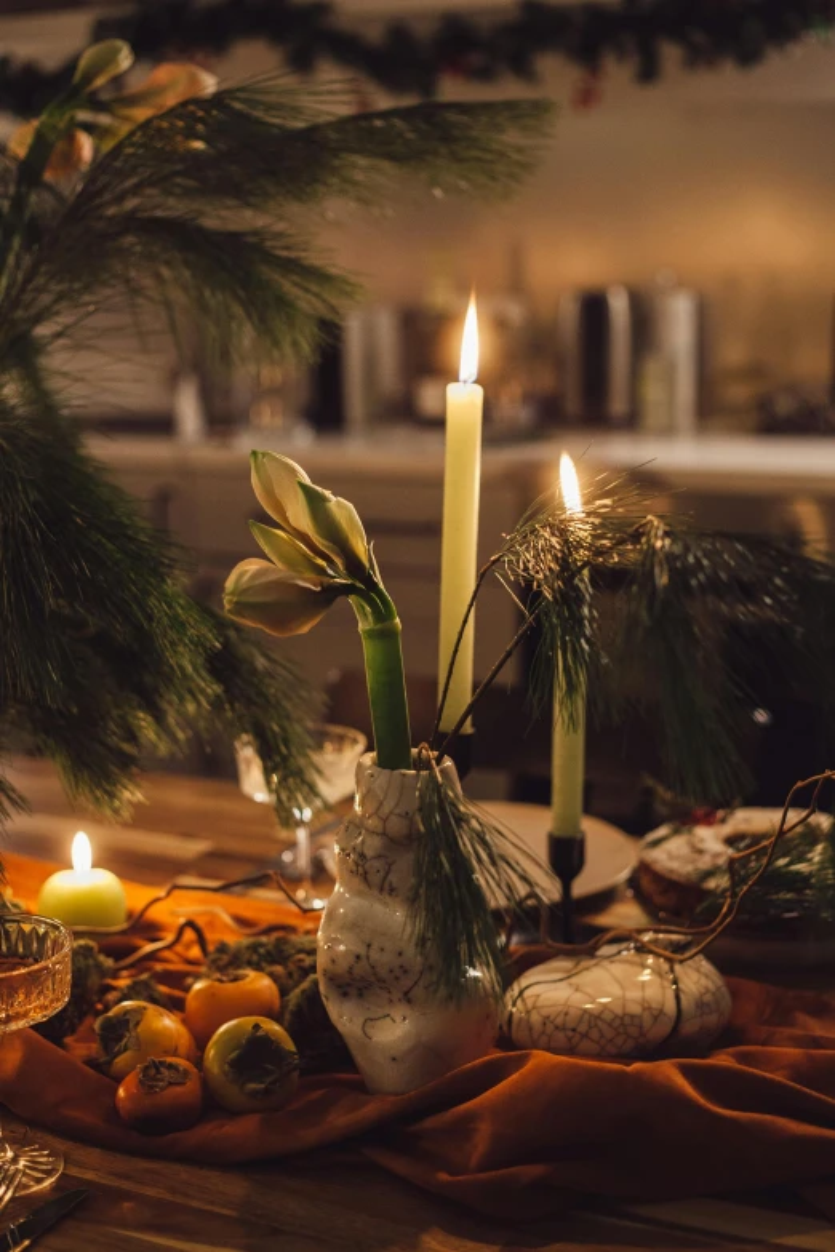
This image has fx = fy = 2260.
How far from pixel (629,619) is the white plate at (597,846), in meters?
Approx. 0.40 meters
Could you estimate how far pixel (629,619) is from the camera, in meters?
Approx. 1.40 meters
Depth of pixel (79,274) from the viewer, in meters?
Approx. 1.52 meters
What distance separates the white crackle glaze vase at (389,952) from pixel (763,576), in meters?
Approx. 0.34 meters
